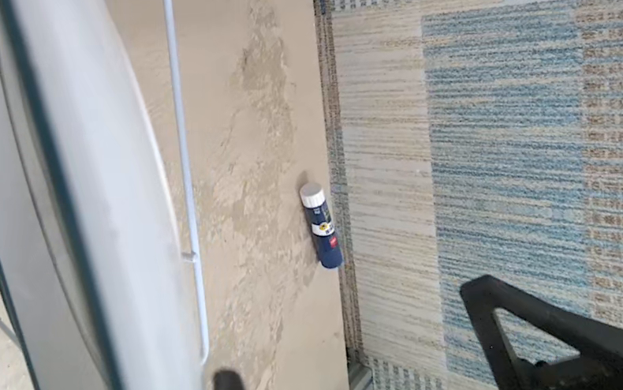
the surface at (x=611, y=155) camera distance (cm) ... 57
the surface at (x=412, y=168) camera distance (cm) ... 67
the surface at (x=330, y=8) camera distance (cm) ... 66
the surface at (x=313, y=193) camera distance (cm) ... 59
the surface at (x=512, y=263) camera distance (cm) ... 65
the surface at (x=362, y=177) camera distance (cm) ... 71
